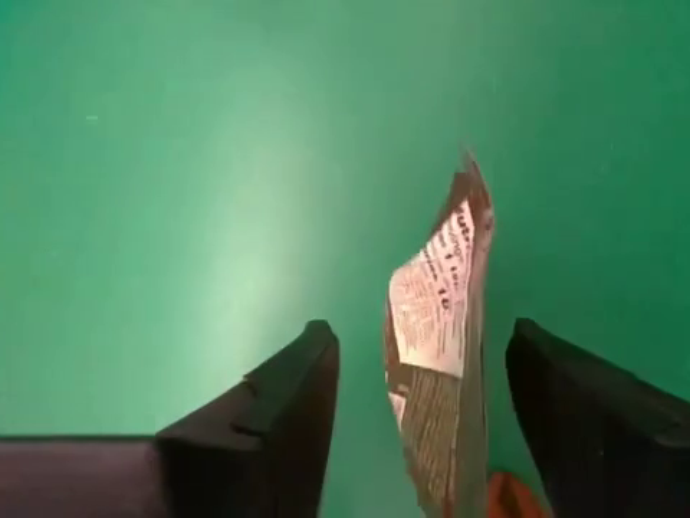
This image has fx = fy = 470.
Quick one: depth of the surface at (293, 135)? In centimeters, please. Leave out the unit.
20.3
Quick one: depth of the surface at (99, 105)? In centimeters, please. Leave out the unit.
20.6
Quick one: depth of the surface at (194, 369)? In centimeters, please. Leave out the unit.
19.5
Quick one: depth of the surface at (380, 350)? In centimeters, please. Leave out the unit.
19.4
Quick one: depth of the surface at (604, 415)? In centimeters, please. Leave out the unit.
6.4
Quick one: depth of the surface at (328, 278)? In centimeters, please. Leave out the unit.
19.7
